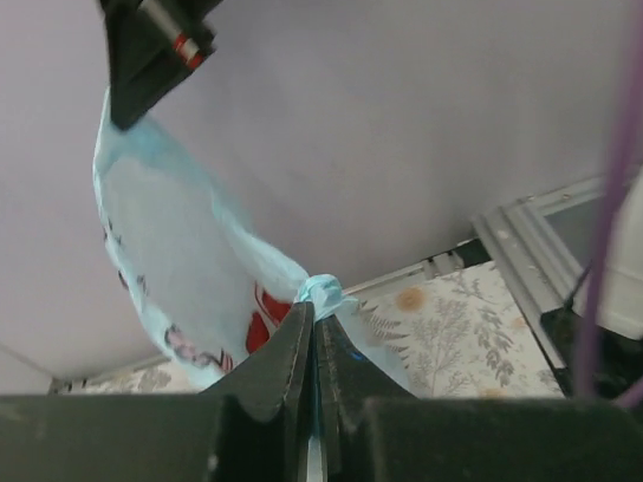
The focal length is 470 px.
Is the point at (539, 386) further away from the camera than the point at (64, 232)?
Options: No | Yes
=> No
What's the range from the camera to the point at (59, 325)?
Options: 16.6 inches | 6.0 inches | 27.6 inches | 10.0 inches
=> 27.6 inches
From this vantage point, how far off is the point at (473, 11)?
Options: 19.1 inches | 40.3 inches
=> 19.1 inches
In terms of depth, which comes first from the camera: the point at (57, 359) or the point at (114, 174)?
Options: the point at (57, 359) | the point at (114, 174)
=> the point at (114, 174)
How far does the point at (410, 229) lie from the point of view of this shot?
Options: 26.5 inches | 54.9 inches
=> 26.5 inches
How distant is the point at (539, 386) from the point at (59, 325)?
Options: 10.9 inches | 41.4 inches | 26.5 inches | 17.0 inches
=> 26.5 inches
